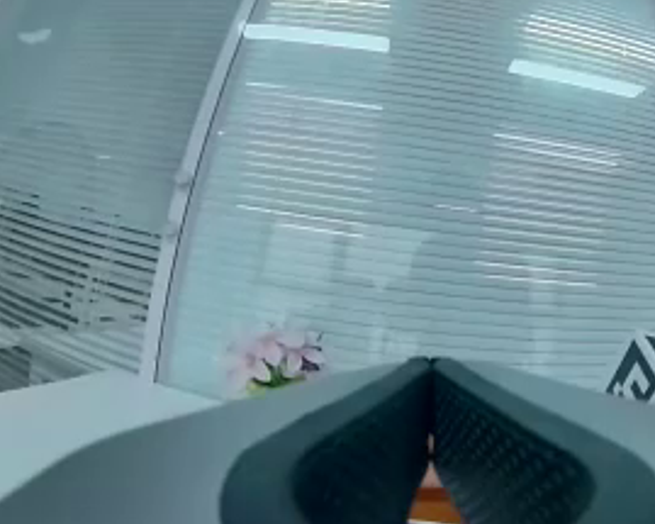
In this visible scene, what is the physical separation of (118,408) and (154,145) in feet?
1.620

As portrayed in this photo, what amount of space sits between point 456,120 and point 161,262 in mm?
629

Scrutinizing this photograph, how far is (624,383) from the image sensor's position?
21.7 centimetres

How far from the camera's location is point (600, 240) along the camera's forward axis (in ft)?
1.895

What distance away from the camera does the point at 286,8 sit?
0.713 meters

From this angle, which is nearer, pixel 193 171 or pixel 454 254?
pixel 454 254

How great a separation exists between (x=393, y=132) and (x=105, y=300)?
0.669 m

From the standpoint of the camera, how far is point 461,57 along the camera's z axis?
2.098 ft

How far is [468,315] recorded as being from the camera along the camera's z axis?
62.4cm

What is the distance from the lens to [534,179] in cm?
60.6

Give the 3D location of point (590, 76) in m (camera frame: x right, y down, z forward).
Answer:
(0.559, -0.385, 0.584)

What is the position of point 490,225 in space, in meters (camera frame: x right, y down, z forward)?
(0.294, -0.059, 0.621)

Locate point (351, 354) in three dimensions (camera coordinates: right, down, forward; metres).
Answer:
(0.039, 0.164, 0.661)

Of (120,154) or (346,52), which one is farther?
(120,154)

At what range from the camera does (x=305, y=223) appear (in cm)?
68.4

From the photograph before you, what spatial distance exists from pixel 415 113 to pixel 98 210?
0.691m

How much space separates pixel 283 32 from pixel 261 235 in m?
0.440

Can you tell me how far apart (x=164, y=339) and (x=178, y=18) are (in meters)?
0.706

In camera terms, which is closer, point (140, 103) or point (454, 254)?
point (454, 254)

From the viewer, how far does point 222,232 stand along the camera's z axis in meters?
0.714

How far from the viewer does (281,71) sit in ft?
2.318
